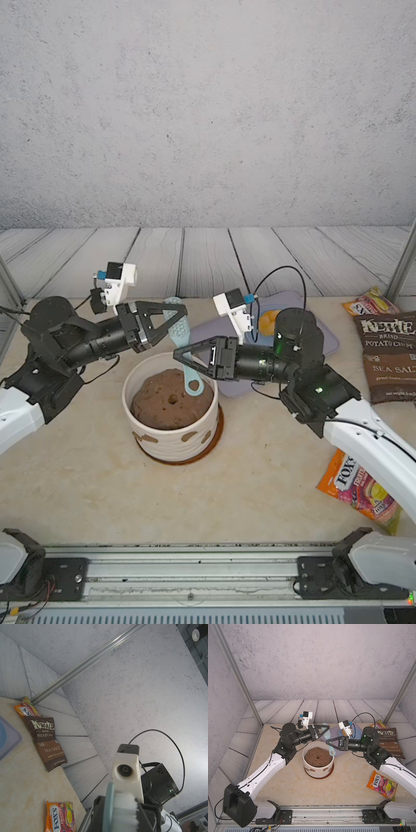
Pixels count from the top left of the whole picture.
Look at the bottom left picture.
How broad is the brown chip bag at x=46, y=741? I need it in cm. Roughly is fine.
My estimate is 11 centimetres.
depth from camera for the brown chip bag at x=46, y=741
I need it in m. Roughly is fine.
I'd say 0.58 metres.
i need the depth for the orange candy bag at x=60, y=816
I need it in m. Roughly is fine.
Roughly 0.46 metres.
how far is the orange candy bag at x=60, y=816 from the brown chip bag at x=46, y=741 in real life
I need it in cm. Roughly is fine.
Roughly 32 centimetres.
